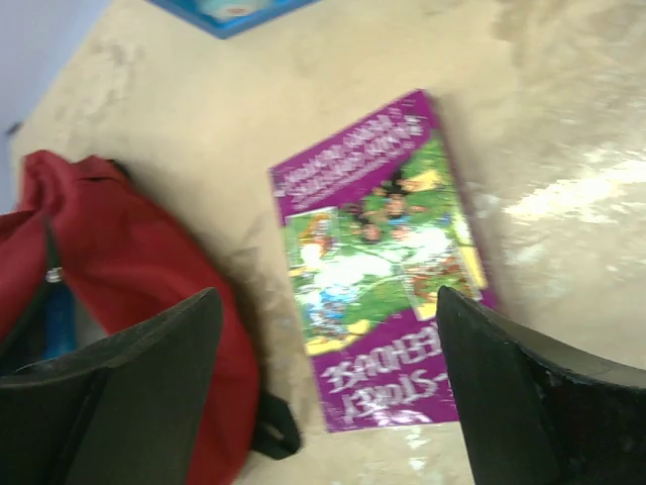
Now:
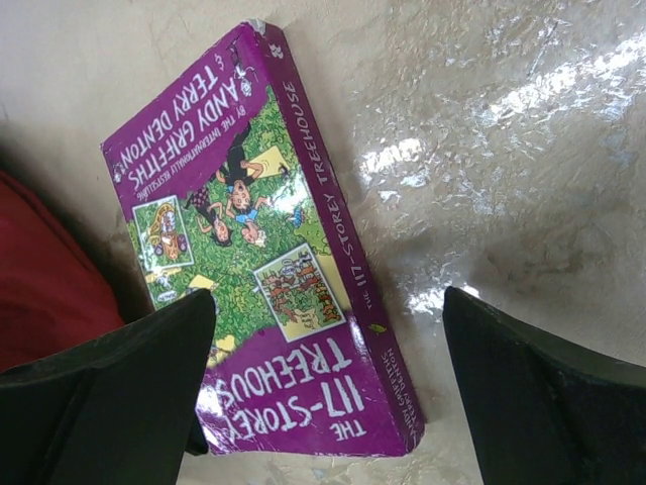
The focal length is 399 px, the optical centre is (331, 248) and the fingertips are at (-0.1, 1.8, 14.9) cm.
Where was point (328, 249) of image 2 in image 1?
[472, 242]
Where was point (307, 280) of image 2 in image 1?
[450, 267]
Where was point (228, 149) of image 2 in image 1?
[392, 171]
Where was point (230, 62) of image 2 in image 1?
[400, 112]
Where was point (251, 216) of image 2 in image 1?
[402, 220]
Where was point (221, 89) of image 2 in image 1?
[390, 130]
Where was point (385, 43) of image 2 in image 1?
[515, 109]
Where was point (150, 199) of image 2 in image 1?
[309, 209]
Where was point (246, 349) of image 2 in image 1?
[377, 331]
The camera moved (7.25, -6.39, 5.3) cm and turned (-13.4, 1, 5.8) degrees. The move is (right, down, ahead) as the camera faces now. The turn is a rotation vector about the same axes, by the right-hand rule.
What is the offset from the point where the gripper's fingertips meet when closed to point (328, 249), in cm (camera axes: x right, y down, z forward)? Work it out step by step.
Match in image 1: (472, 242)
Lens distortion: small
Without the rotation = (472, 242) rotated by (13.4, -1, -5.8) degrees = (463, 132)
Parallax in x = 463 - 328 = 135 px
Pixels from centre = 463 - 331 = 132 px
Depth = (focal length · move right - pixels from centre · move ahead) / parallax = (399 · 7.25 - 132 · 5.3) / 135 = (2892.75 - 699.6) / 135 = 2193.15 / 135 = 16.2 cm
Right of the camera = (x - centre x) · depth / focal length = (328 - 331) · 16.2 / 399 = -0.1 cm
Down from the camera = (y - centre y) · depth / focal length = (249 - 248) · 16.2 / 399 = 0.0 cm
From the fingertips = (right, down, depth) - fingertips = (-0.1, 0.0, 16.2) - (-0.1, 1.8, 14.9) = (0.0, -1.8, 1.3) cm
If I closed now, would that point be between the fingertips? no
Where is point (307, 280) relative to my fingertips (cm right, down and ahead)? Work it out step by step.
Match in image 1: (450, 267)
Lens distortion: small
Without the rotation = (450, 267) rotated by (13.4, -1, -5.8) degrees = (441, 161)
Parallax in x = 441 - 307 = 134 px
Pixels from centre = 441 - 331 = 110 px
Depth = (focal length · move right - pixels from centre · move ahead) / parallax = (399 · 7.25 - 110 · 5.3) / 134 = (2892.75 - 583) / 134 = 2309.75 / 134 = 17.2 cm
Right of the camera = (x - centre x) · depth / focal length = (307 - 331) · 17.2 / 399 = -1.0 cm
Down from the camera = (y - centre y) · depth / focal length = (280 - 248) · 17.2 / 399 = 1.4 cm
From the fingertips = (right, down, depth) - fingertips = (-1.0, 1.4, 17.2) - (-0.1, 1.8, 14.9) = (-0.9, -0.4, 2.3) cm
If I closed now, would that point be between the fingertips? no
